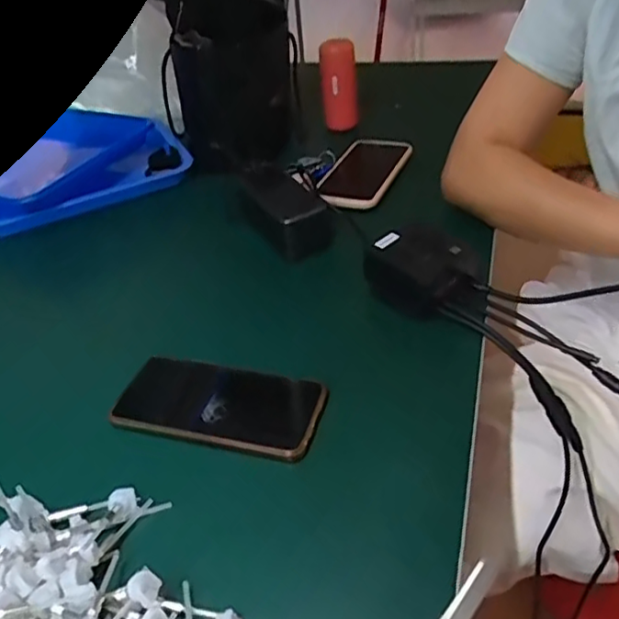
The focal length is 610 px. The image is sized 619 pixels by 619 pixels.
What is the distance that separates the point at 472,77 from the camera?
789mm

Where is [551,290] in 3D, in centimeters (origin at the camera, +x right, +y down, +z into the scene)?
(30.1, -2.3, 76.4)

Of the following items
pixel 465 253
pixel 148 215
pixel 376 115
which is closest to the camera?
pixel 465 253

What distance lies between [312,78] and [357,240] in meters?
0.376

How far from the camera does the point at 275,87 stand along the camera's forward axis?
2.604 feet

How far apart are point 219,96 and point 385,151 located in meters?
0.232

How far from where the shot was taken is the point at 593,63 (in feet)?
1.867

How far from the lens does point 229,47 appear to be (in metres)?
0.731

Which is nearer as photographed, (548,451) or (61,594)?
(61,594)

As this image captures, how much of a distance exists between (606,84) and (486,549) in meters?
0.457

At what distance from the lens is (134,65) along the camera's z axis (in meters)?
0.852

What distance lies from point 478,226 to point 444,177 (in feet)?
0.289

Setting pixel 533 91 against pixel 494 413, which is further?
pixel 494 413

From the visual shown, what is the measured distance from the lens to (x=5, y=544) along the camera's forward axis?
1.204 ft

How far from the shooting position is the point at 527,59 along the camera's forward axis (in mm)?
634

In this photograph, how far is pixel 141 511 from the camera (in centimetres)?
42.0

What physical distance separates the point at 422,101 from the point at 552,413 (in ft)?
1.637

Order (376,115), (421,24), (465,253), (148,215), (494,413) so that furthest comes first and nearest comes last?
(421,24)
(376,115)
(148,215)
(494,413)
(465,253)

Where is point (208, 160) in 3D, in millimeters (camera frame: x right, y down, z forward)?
(-131, -194, 797)

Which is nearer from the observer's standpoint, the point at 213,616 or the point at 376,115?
the point at 213,616

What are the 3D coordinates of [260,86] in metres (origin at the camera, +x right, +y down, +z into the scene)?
(-0.062, -0.282, 0.777)

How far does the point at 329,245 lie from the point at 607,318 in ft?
1.051

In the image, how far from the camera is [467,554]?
24.98 inches
